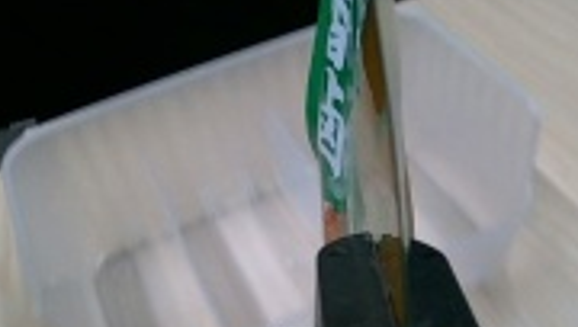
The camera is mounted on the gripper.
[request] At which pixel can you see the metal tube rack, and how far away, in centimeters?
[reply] I can't spot any metal tube rack.
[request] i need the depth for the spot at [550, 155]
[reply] Depth: 42.8 cm.
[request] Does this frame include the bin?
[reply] Yes
